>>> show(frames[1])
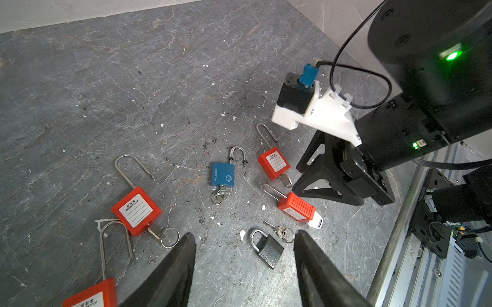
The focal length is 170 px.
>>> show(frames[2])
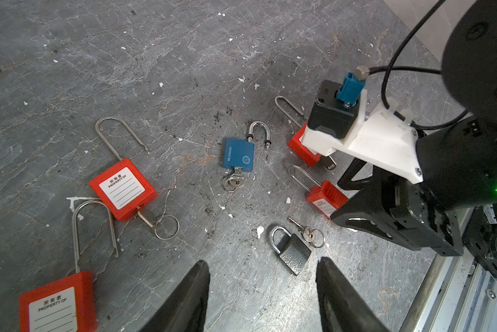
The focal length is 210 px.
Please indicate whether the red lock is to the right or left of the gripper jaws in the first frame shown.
left

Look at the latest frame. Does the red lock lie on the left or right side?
left

